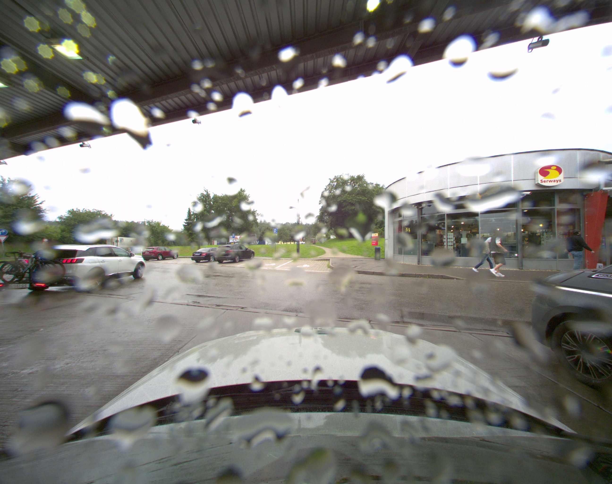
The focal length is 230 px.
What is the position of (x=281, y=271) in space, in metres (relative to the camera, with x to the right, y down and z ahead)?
(-1.65, 1.73, 13.00)

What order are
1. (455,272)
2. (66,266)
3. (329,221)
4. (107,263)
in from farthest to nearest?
(329,221) → (455,272) → (107,263) → (66,266)

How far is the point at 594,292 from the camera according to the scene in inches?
94.1

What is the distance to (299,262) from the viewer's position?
18284 millimetres

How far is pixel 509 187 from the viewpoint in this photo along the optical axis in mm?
10780

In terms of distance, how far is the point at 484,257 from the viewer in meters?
10.3

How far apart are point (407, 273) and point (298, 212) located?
15.1 meters

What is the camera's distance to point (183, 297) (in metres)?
6.67

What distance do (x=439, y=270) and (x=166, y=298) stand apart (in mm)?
10625

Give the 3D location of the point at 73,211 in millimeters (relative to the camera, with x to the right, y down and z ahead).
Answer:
(-56943, -6930, 55046)

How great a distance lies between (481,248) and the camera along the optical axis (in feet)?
33.8

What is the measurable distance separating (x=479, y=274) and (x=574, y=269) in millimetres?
8439

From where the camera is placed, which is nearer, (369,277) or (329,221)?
(369,277)

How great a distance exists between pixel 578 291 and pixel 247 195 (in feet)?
184

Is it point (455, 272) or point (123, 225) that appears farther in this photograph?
point (123, 225)

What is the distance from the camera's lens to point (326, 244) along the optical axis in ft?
136

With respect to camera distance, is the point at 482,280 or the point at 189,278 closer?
the point at 482,280

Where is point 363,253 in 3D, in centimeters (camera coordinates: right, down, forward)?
(593, 142, 2574)

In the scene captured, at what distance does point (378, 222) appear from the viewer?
4103 centimetres

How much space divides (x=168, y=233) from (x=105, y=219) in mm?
18850

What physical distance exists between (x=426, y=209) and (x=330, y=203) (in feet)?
88.4

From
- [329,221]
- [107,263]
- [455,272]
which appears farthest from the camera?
[329,221]

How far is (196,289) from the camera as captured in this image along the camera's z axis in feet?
26.1
